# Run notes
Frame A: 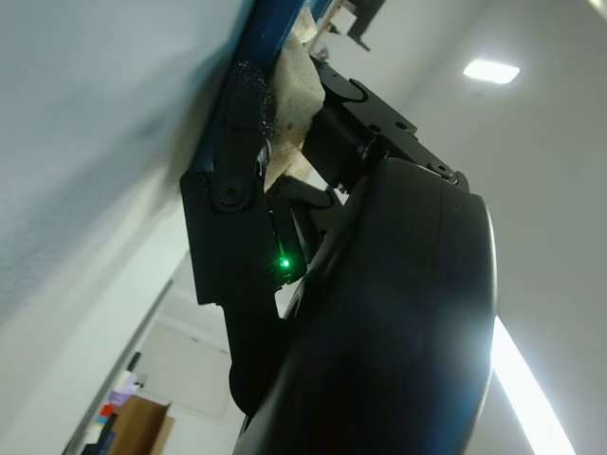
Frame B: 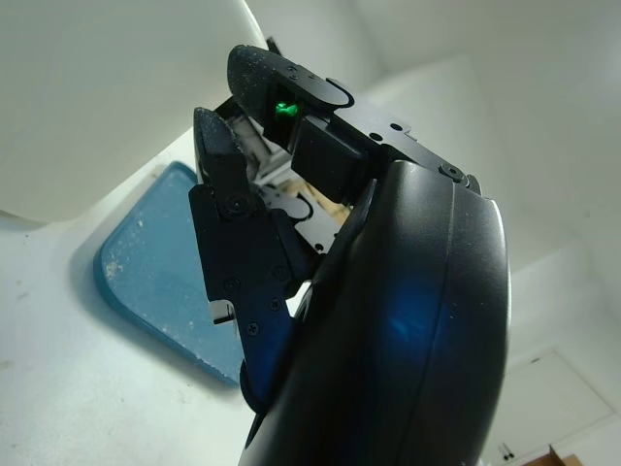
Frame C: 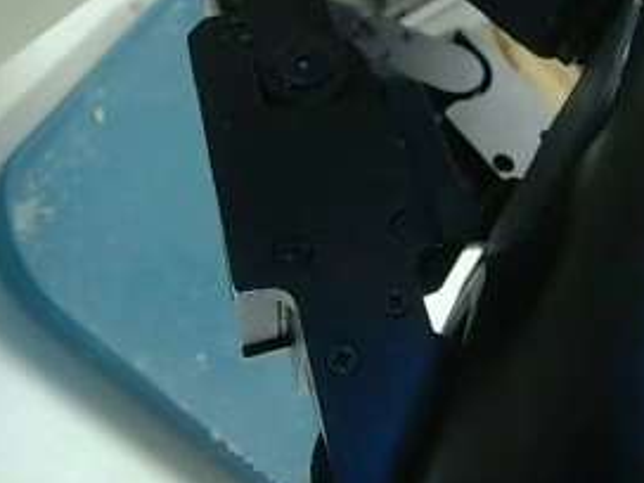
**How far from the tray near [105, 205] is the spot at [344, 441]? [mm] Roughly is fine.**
194

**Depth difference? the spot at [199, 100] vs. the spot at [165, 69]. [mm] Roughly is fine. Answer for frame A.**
36

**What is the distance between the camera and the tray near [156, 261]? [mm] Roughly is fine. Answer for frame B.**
241

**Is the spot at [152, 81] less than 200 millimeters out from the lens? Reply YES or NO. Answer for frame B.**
YES

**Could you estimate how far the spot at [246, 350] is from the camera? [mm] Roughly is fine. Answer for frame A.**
69

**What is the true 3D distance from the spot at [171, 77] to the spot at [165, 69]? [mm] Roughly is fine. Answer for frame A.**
5

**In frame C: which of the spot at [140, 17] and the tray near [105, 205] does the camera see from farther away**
spot at [140, 17]

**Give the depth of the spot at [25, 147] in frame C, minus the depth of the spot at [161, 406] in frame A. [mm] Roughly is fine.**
-2494

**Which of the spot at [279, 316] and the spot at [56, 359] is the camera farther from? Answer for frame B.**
spot at [56, 359]

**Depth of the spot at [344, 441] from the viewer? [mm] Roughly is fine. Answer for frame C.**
72

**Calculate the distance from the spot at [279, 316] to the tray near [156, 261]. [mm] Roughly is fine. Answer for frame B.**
203

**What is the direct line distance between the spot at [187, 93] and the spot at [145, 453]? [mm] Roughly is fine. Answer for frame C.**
151

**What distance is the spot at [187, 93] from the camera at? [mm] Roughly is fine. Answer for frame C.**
316

